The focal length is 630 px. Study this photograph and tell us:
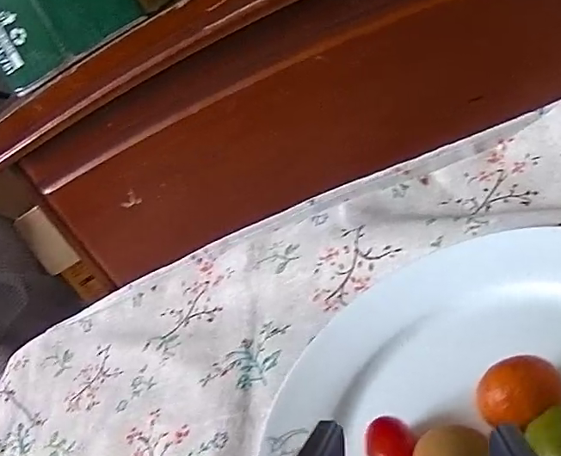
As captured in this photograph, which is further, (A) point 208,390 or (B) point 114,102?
(B) point 114,102

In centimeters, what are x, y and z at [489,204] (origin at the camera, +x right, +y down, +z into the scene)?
(11.4, -1.4, 34.0)

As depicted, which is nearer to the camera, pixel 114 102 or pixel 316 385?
pixel 316 385

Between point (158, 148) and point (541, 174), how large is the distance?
23.2 cm

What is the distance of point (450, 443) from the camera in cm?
20.9

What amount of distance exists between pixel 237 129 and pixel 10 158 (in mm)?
155

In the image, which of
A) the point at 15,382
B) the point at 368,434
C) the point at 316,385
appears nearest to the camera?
the point at 368,434

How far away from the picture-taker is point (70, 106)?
1.218 feet

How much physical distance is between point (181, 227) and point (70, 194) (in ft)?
0.27

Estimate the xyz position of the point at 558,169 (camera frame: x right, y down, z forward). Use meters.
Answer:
(0.152, -0.034, 0.329)

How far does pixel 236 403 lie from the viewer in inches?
12.86

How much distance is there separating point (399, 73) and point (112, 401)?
0.27 meters

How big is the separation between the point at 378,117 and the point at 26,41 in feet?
0.72

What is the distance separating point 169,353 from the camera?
0.40 meters

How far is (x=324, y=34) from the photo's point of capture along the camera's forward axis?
0.35m

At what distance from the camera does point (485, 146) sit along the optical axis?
374 mm

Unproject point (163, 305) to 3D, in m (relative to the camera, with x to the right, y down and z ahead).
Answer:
(-0.082, 0.052, 0.439)

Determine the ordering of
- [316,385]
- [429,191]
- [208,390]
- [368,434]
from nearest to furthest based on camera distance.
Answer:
[368,434], [316,385], [208,390], [429,191]

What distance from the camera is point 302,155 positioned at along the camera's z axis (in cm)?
39.7

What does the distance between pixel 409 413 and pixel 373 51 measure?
7.90 inches

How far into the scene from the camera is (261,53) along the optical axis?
0.36 meters

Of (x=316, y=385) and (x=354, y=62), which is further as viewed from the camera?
(x=354, y=62)

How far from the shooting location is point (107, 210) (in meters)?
0.43
